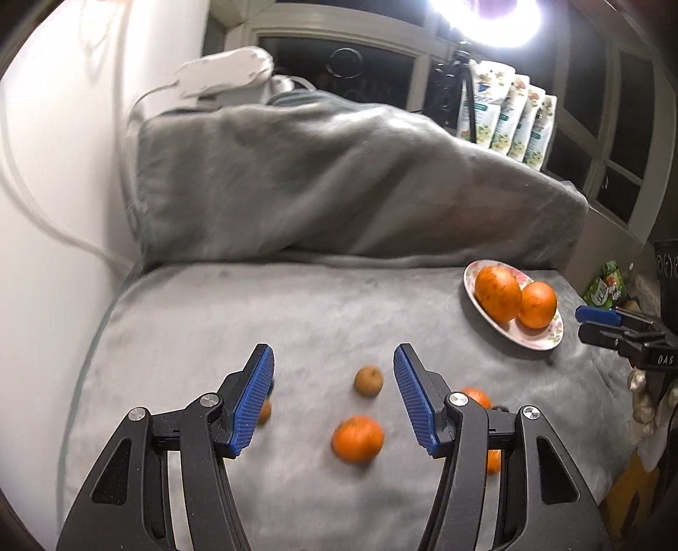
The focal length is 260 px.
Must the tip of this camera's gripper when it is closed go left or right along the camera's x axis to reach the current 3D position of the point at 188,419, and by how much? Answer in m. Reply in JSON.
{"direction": "left", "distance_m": 0.045}

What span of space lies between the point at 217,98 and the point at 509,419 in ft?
1.283

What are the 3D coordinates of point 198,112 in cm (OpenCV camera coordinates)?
(-16.8, -20.9, 23.9)

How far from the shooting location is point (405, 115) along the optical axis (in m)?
0.279

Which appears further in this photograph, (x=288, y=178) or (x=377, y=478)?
(x=288, y=178)

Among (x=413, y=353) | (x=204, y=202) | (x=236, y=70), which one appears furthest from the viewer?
(x=204, y=202)

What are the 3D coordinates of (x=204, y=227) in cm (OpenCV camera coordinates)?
(-16.4, -6.8, 29.5)

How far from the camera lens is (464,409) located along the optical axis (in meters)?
0.068

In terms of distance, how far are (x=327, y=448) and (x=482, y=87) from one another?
67.5 cm

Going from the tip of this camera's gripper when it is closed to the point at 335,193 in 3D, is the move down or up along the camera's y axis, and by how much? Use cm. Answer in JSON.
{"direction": "up", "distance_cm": 13.5}

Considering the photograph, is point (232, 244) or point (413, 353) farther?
point (232, 244)

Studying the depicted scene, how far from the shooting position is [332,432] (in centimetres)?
18.2

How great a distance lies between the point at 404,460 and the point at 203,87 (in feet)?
1.418

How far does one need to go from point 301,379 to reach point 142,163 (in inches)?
11.67

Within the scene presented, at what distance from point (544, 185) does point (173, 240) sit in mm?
578

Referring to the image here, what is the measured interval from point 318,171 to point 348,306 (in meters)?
0.156

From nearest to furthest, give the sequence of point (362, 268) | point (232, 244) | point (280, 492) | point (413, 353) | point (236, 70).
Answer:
1. point (413, 353)
2. point (280, 492)
3. point (236, 70)
4. point (232, 244)
5. point (362, 268)

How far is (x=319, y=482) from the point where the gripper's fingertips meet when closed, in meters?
0.112

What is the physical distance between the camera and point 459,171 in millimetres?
290

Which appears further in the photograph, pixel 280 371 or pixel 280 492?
pixel 280 371

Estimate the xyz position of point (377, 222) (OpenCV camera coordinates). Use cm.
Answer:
(5.9, -7.9, 34.1)

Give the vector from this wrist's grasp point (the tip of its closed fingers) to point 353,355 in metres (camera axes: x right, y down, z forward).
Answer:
(0.019, 0.037, 0.114)

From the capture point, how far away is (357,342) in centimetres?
25.8

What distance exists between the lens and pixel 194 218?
282mm

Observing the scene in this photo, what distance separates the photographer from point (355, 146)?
262 millimetres

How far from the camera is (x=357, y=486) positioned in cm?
14.6

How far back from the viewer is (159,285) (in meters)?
0.272
